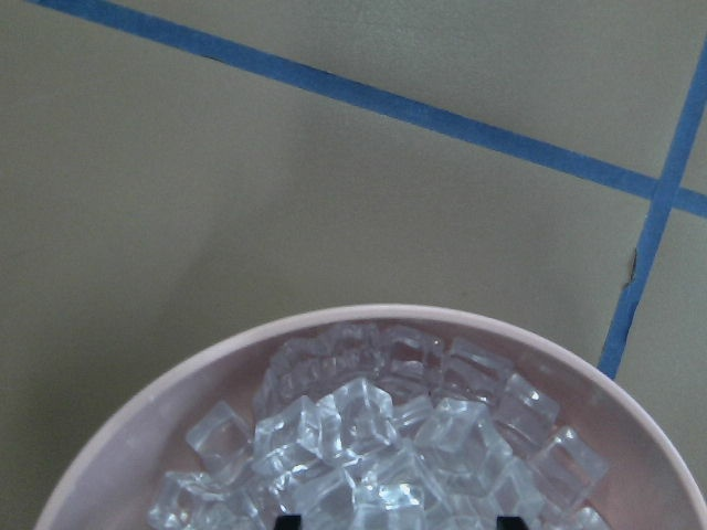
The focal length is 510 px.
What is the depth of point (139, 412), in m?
0.133
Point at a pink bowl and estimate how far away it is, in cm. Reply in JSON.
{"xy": [649, 490], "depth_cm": 16.0}
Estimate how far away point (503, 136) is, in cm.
22.9
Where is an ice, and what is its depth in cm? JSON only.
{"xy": [526, 414], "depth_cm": 18.4}
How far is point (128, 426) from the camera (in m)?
0.135
